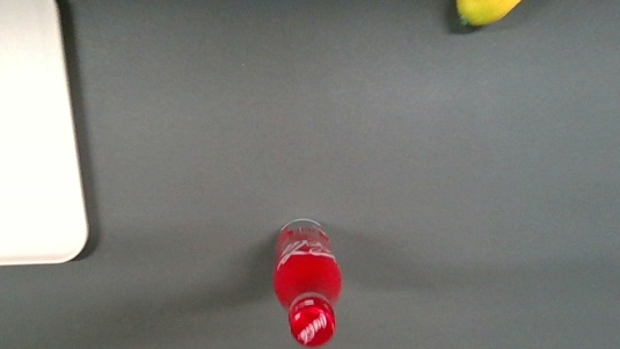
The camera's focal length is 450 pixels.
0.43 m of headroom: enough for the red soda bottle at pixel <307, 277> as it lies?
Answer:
yes
